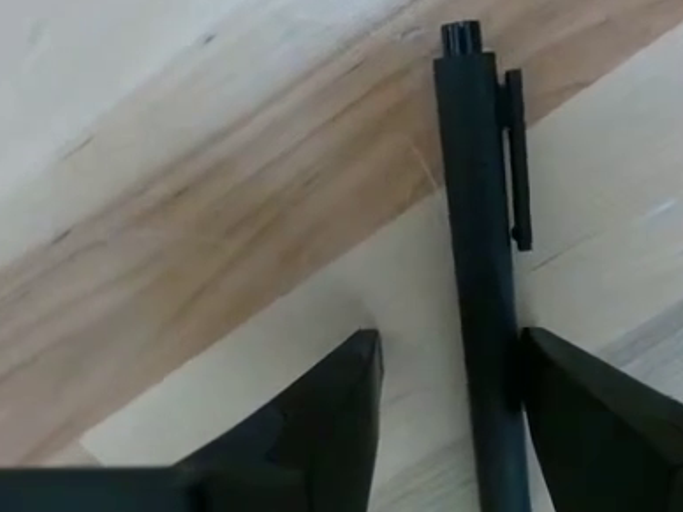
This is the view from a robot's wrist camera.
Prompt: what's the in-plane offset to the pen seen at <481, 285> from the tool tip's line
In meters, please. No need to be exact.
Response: Right 0.00 m, up 0.02 m.

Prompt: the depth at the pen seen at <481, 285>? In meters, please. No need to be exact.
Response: ~0.10 m.

